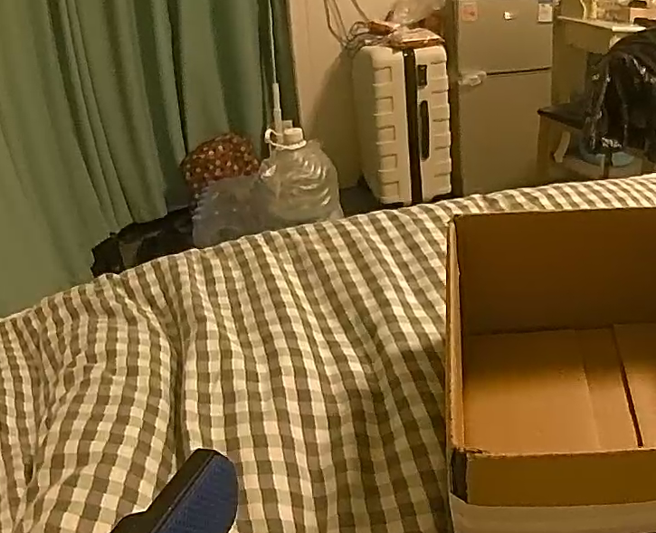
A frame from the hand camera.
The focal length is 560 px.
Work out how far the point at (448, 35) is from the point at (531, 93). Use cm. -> 38 cm
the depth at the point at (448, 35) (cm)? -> 179 cm
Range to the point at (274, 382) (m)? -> 0.38 m
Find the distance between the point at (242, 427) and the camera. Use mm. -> 349 mm
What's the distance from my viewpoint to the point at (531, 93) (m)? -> 1.88 m
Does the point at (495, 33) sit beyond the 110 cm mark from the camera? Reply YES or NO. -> YES
